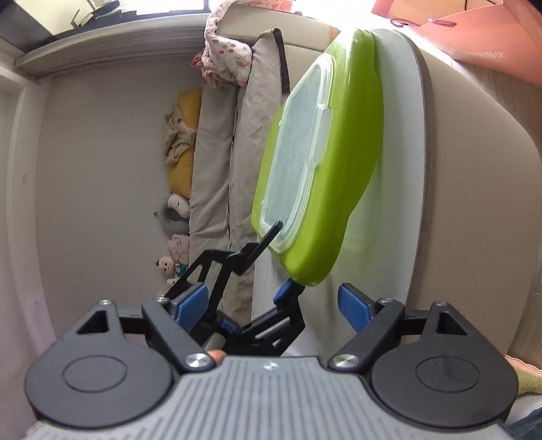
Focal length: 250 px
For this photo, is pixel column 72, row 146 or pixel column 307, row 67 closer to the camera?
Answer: Pixel column 307, row 67.
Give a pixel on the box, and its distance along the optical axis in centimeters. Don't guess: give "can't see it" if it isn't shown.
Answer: column 338, row 169, 15.4 cm
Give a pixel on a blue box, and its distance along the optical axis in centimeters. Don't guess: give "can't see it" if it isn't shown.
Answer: can't see it
